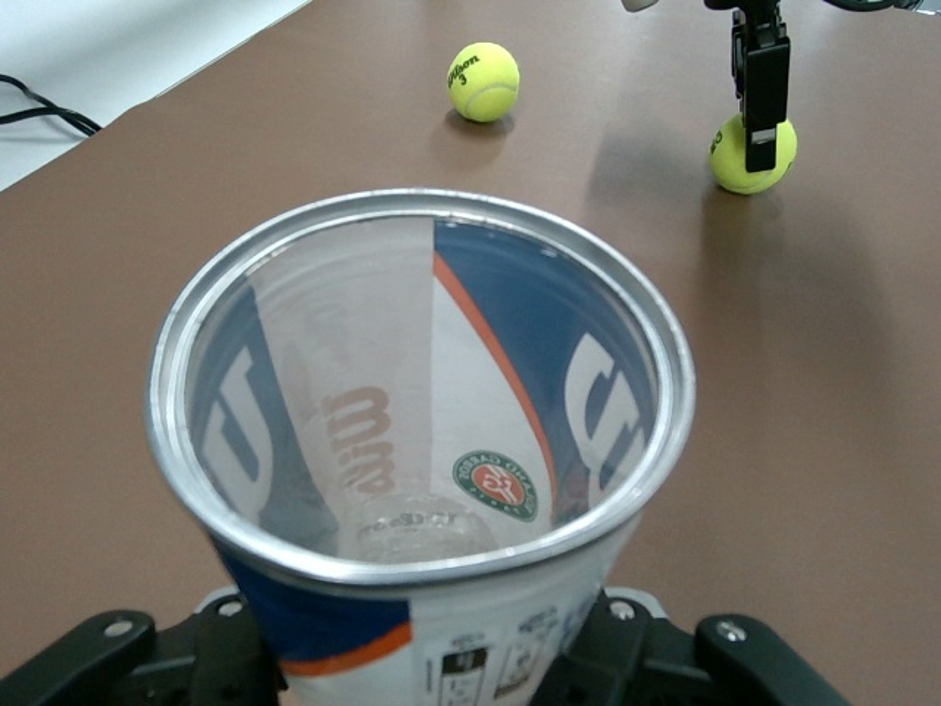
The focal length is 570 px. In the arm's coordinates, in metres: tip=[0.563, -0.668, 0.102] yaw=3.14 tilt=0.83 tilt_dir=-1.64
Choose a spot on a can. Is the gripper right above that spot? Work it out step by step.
Can: pixel (422, 393)
Where the gripper would land: (436, 668)
Gap right in the picture ≈ -0.006 m
Gap up in the picture ≈ 0.024 m
Picture right, in the arm's axes = (cos(yaw), sin(yaw)) = (cos(3.14), sin(3.14)) = (-1.000, 0.002)
Picture up, in the arm's axes = (-sin(yaw), cos(yaw)) = (-0.002, -1.000)
Move = gap right × picture right + gap up × picture up = -0.006 × (-1.000, 0.002) + 0.024 × (-0.002, -1.000) = (0.006, -0.024) m
New position = tip + move = (0.563, -0.668) + (0.006, -0.024) = (0.569, -0.692) m
Distance to move = √(0.006² + (-0.024)²) = 0.025 m
Lined up (within 0.02 m)? 0.025 ≥ 0.02, so no
